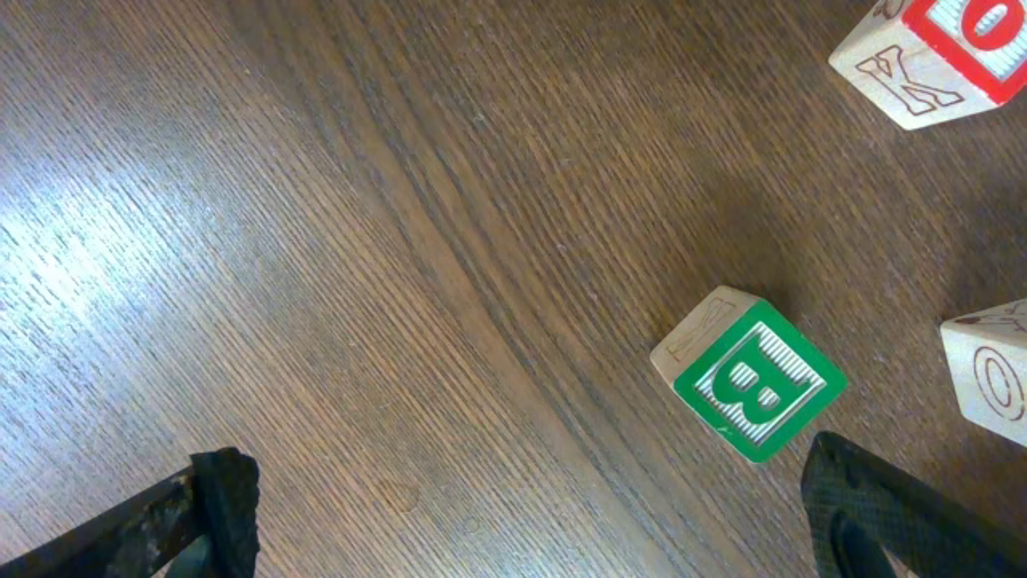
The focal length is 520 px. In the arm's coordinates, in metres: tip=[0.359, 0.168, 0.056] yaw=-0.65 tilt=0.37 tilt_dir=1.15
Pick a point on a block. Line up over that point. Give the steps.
Block: at (933, 55)
Going straight down, the gripper lands at: (529, 382)
Gap right in the picture ≈ 0.088 m
Gap up in the picture ≈ 0.083 m
Picture right, in the arm's axes = (cos(yaw), sin(yaw)) = (cos(-0.65), sin(-0.65)) = (0.796, -0.605)
Picture up, in the arm's axes = (-sin(yaw), cos(yaw)) = (0.605, 0.796)
Move = gap right × picture right + gap up × picture up = 0.088 × (0.796, -0.605) + 0.083 × (0.605, 0.796) = (0.120, 0.013) m
New position = tip + move = (0.359, 0.168) + (0.120, 0.013) = (0.479, 0.181) m
Length of the move = √(0.120² + 0.013²) = 0.121 m
Already lined up (within 0.02 m)? 0.121 ≥ 0.02, so no
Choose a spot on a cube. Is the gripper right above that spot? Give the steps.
Cube: at (982, 336)
Going straight down, the gripper lands at: (529, 382)
Gap right in the picture ≈ 0.115 m
Gap up in the picture ≈ 0.020 m
Picture right, in the arm's axes = (cos(yaw), sin(yaw)) = (cos(-0.65), sin(-0.65)) = (0.796, -0.605)
Picture up, in the arm's axes = (-sin(yaw), cos(yaw)) = (0.605, 0.796)
Move = gap right × picture right + gap up × picture up = 0.115 × (0.796, -0.605) + 0.020 × (0.605, 0.796) = (0.104, -0.054) m
New position = tip + move = (0.359, 0.168) + (0.104, -0.054) = (0.463, 0.114) m
Length of the move = √(0.104² + (-0.054)²) = 0.117 m
Lined up (within 0.02 m)? 0.117 ≥ 0.02, so no
